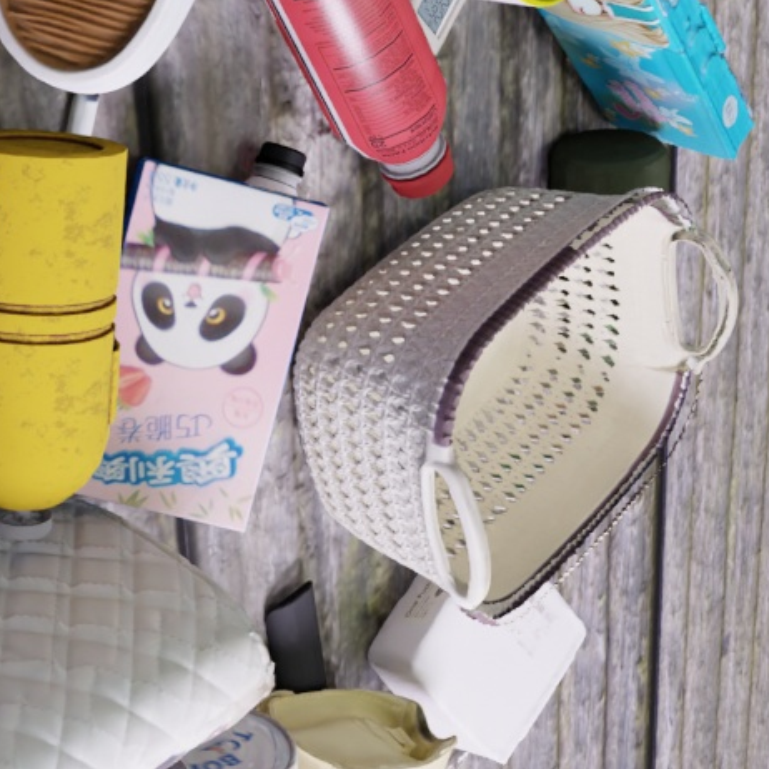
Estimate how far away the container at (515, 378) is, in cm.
83.0
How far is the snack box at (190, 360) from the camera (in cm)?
68.9
